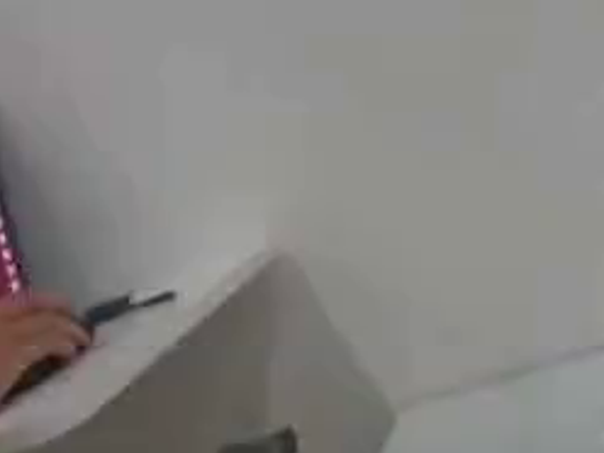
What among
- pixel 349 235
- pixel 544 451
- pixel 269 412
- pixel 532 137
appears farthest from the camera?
pixel 269 412

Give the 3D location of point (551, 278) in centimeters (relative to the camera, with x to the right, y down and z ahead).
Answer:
(22.4, 4.7, 69.7)

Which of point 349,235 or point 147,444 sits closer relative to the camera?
point 349,235

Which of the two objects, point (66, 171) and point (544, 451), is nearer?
point (544, 451)

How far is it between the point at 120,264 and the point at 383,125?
31.0 cm

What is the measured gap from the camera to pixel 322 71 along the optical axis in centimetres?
71.8

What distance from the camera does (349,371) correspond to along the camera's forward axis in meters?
0.789

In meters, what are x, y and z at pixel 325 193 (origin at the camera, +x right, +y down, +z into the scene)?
(0.024, -0.030, 0.748)

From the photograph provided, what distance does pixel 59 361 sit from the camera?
0.630 m

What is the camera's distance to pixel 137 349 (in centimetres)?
58.3

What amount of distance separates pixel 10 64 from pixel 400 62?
1.251 ft

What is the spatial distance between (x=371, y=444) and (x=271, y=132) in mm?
322

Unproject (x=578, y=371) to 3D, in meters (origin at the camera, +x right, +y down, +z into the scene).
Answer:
(0.243, 0.127, 0.677)

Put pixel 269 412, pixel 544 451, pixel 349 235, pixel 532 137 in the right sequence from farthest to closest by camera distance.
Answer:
pixel 269 412 → pixel 349 235 → pixel 532 137 → pixel 544 451

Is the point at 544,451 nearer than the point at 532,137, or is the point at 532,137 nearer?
the point at 544,451

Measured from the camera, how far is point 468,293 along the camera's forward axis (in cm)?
72.7

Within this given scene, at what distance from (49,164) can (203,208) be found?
0.164 meters

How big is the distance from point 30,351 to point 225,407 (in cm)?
28.1

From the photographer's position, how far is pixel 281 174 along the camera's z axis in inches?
29.81

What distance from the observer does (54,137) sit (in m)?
0.827

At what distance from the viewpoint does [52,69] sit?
0.807 meters

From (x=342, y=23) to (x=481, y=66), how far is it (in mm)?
125

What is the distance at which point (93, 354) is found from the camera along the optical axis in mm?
607
